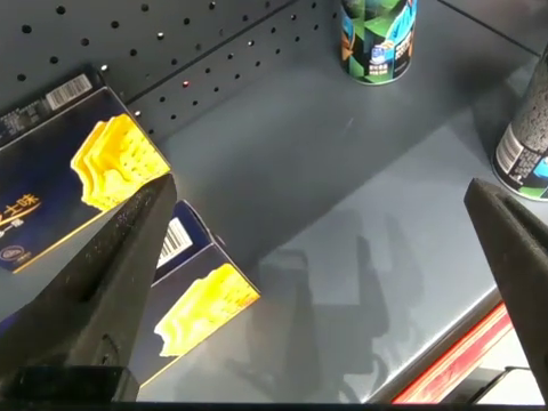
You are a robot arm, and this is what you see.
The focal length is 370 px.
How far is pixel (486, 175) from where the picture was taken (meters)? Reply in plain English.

The range from the camera to pixel (486, 175) is 0.293 m.

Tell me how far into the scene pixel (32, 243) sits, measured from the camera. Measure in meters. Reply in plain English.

The range from the camera to pixel (32, 243) is 0.314 m.

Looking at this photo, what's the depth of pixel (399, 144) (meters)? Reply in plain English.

In this image, the depth of pixel (399, 144) is roughly 0.320 m.

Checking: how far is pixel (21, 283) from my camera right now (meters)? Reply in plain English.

Relative to the camera, pixel (21, 283) sits at a depth of 0.319 m.

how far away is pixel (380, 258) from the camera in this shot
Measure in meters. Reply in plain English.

Pixel (380, 258) is at a depth of 0.275 m.

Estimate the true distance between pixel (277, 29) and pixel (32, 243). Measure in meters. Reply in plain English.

The estimated distance from pixel (32, 243) to pixel (277, 29) is 0.285 m.

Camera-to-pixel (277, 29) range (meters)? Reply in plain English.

From the viewpoint of this photo, pixel (277, 29) is 0.359 m away.

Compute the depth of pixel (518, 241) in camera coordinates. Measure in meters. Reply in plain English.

Measured from the camera, pixel (518, 241) is 0.092 m away.

